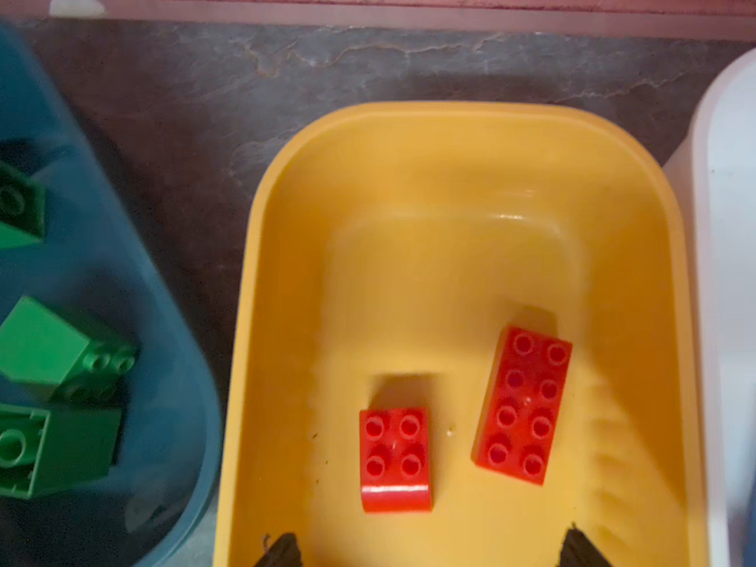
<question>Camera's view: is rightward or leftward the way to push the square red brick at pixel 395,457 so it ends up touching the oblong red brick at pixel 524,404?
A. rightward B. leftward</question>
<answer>A. rightward</answer>
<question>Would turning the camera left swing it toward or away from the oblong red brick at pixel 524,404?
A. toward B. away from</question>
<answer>B. away from</answer>
